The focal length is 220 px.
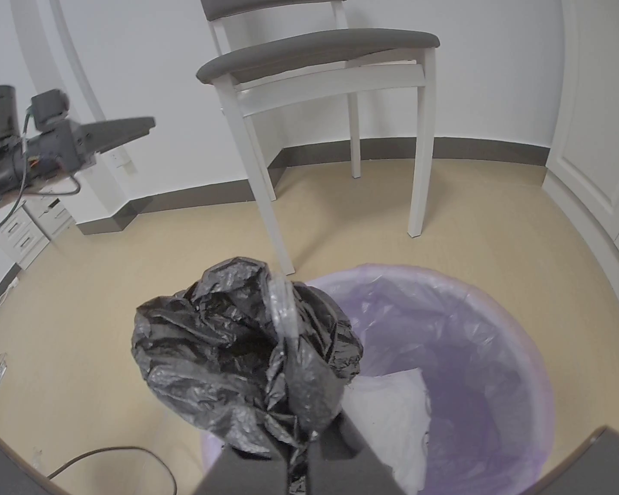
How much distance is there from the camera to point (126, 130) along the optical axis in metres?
0.144

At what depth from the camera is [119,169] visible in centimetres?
81.7

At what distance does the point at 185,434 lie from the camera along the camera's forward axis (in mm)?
280

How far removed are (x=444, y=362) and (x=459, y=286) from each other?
0.070 m

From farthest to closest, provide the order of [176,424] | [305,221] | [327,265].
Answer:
1. [305,221]
2. [327,265]
3. [176,424]

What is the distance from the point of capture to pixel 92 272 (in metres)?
0.707

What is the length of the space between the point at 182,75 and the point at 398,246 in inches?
31.68

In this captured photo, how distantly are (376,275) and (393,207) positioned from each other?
52.0 cm

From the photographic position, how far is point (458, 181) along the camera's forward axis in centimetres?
69.8

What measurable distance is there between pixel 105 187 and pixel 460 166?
1584 millimetres

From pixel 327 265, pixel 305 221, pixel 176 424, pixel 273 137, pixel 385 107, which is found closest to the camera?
pixel 176 424

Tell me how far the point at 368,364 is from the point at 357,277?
107 mm

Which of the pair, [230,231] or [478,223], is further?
[230,231]

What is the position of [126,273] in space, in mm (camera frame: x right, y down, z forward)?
(-662, 87, 651)

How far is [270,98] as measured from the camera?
0.284m

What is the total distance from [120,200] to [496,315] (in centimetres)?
137.1

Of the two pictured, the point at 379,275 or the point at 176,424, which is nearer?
the point at 379,275

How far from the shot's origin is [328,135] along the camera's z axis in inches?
34.61

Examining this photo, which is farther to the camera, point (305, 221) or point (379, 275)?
point (305, 221)

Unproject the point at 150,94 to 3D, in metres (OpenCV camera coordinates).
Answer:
(-0.536, -0.541, 0.571)

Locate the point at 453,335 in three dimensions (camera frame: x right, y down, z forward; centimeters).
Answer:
(12.1, 7.2, 16.1)

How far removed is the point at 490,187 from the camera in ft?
2.116

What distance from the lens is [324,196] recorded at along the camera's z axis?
0.755 meters
